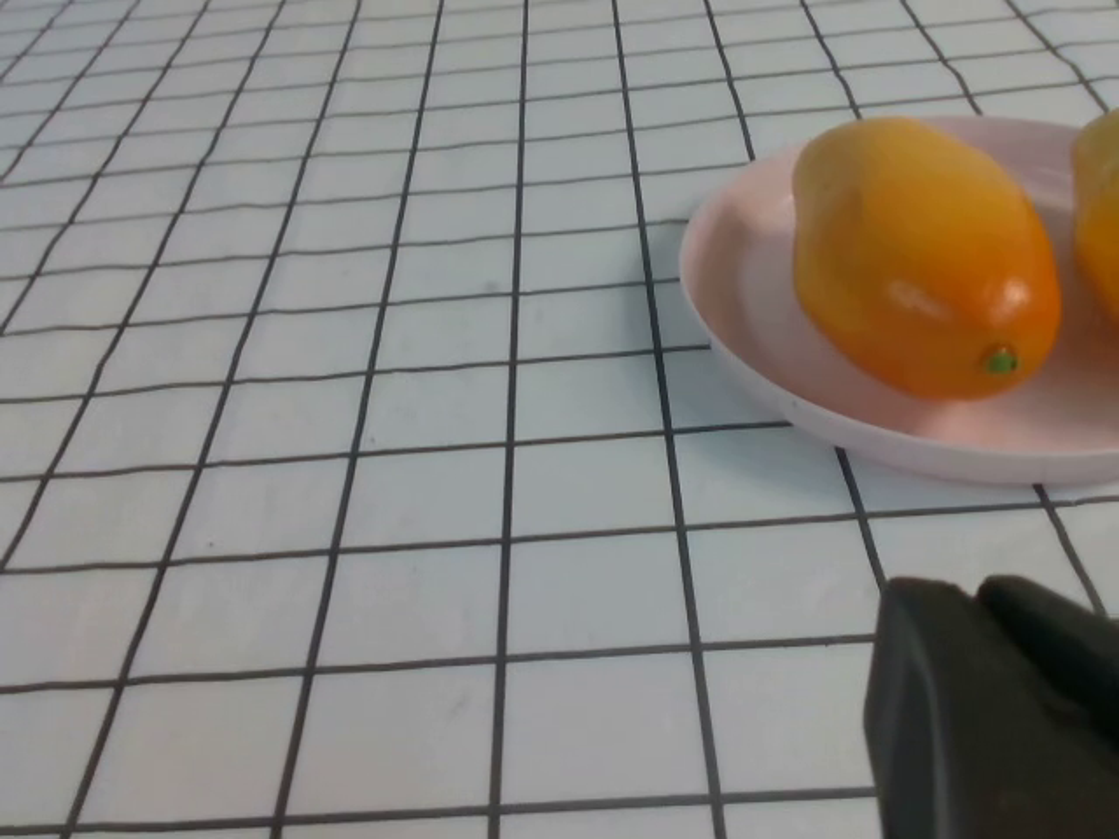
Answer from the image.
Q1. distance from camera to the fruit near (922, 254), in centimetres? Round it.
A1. 28 centimetres

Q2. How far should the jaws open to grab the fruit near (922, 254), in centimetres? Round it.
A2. 7 centimetres

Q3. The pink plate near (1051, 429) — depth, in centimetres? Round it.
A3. 30 centimetres

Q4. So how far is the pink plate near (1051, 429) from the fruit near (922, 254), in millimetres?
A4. 67 millimetres

